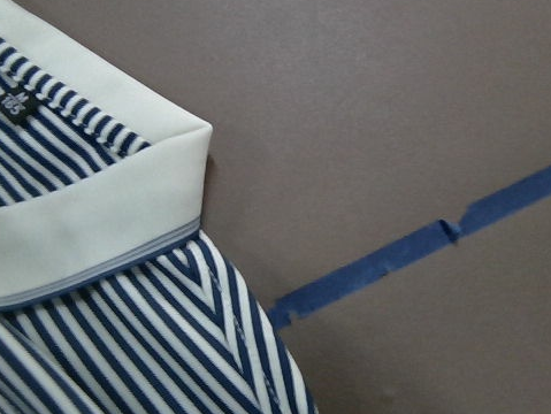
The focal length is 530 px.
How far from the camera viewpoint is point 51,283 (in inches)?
7.85

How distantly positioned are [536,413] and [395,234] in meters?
0.078

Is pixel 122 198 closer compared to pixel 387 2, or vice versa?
pixel 122 198

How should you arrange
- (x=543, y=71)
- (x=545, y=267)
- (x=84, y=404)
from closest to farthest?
(x=84, y=404) < (x=545, y=267) < (x=543, y=71)

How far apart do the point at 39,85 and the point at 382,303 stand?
6.65 inches

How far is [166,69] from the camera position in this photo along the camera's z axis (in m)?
0.234

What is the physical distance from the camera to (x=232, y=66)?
23.3 centimetres

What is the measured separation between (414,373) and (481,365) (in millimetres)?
24

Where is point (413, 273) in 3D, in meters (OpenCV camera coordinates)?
(0.052, 0.025, 0.205)

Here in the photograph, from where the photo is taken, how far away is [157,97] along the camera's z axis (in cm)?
22.1

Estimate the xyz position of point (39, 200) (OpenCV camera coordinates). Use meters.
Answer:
(-0.091, -0.002, 0.205)

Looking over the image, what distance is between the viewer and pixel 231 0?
0.243 m

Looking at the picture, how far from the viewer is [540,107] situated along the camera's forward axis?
21.9 cm

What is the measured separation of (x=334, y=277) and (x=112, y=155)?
4.01 inches

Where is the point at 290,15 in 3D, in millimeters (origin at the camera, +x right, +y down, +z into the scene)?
(7, -87, 239)

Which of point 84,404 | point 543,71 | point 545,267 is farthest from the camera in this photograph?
point 543,71

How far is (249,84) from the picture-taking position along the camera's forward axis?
0.754 feet

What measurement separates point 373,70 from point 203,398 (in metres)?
0.148

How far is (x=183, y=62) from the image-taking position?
0.235 m

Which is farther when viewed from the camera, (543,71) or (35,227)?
(543,71)

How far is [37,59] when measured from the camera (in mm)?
230

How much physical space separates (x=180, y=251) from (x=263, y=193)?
0.041 m

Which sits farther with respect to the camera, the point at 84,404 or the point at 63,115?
the point at 63,115
